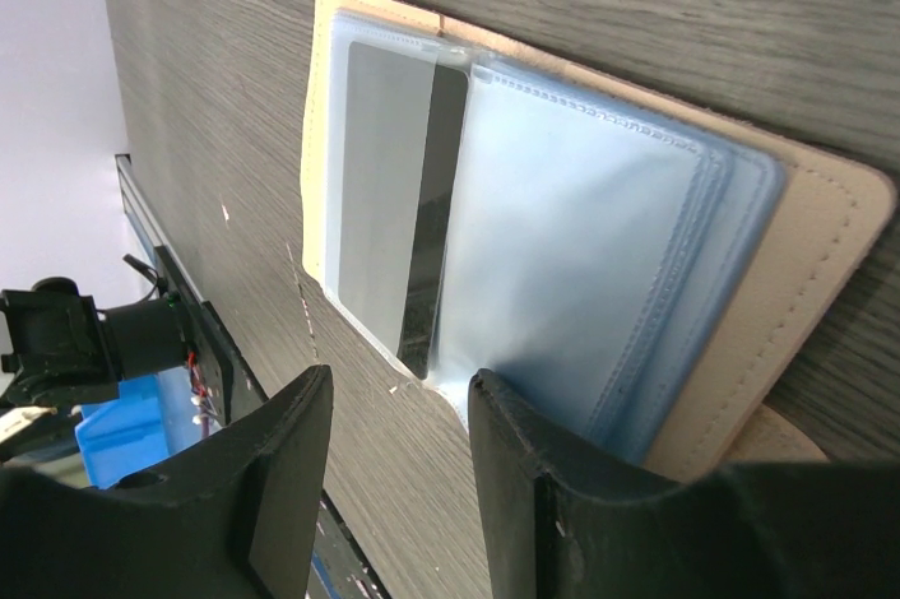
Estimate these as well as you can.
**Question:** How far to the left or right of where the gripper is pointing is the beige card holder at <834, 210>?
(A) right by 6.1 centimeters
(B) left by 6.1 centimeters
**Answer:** A

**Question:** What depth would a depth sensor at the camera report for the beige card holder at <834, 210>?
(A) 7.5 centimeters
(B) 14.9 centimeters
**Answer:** A

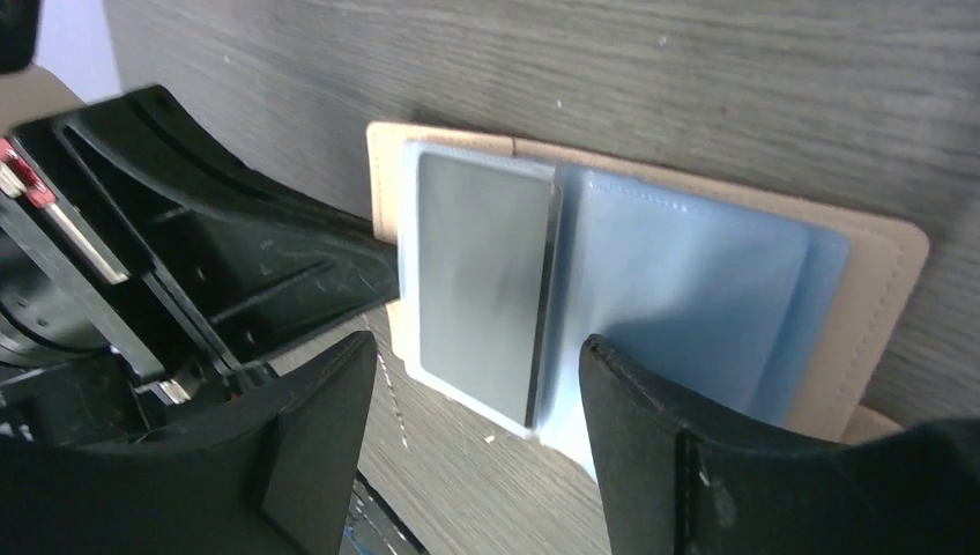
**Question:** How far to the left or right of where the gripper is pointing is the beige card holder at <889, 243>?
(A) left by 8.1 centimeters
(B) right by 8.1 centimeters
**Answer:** B

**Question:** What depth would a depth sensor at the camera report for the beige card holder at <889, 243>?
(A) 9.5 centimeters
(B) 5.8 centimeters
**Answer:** A

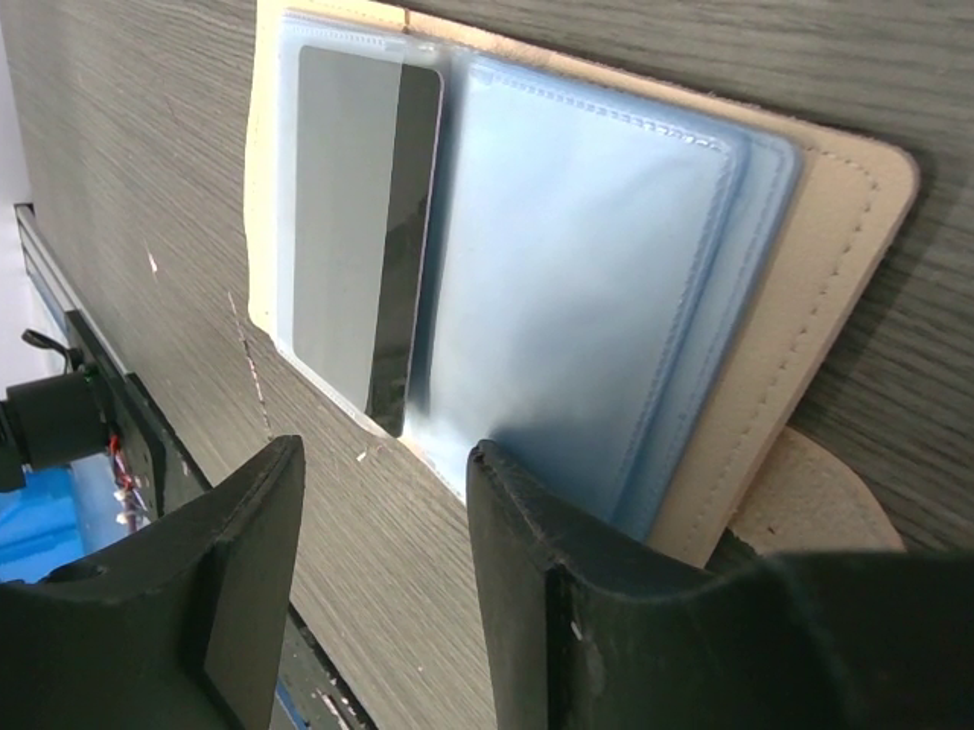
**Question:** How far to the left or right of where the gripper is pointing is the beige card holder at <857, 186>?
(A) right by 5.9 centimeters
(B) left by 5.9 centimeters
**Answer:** A

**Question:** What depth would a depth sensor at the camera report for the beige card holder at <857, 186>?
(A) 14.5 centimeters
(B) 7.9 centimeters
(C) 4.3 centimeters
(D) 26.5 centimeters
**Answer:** B

